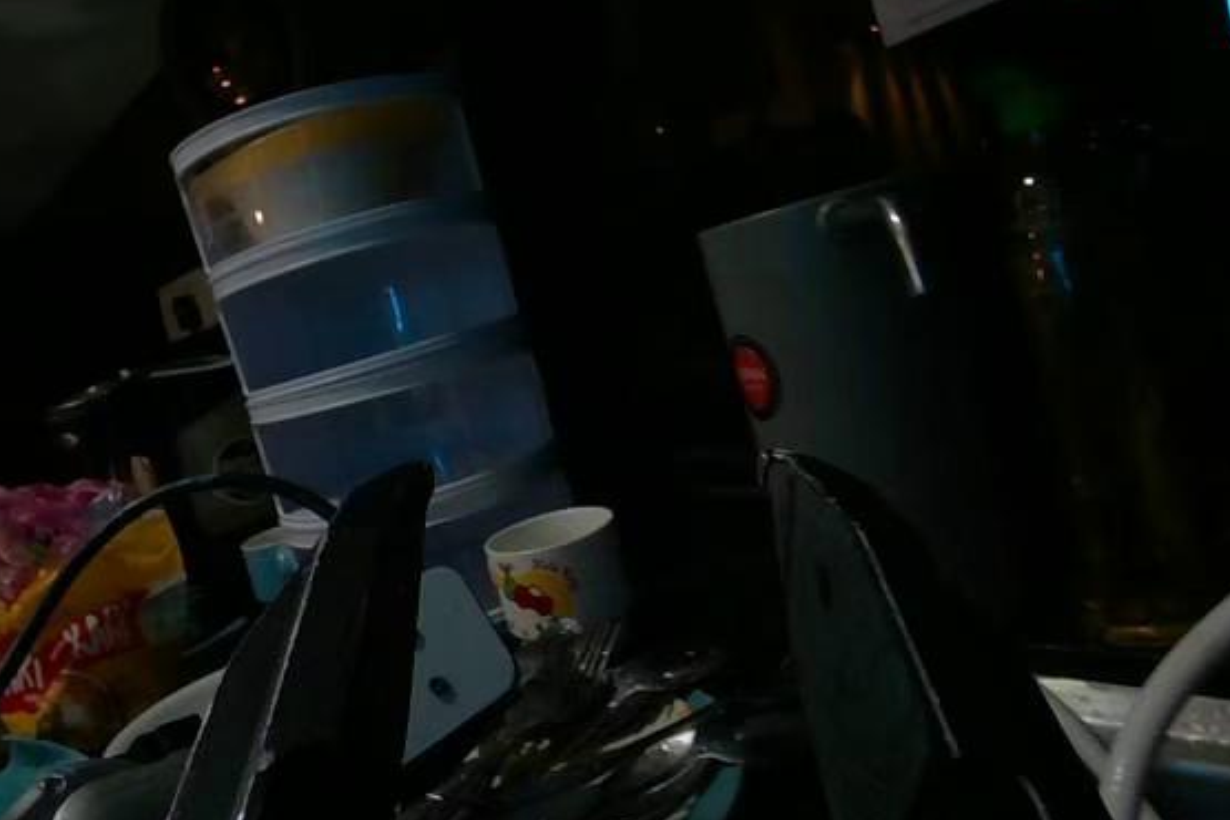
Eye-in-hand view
The mug near [555, 566] lies at a distance from the white hose near [1200, 650] of about 32.5 cm.
A grasp on the mug near [555, 566] requires a jaw opening of about 8.0 cm.
In camera coordinates, the white hose near [1200, 650] has a depth of 28.4 cm.
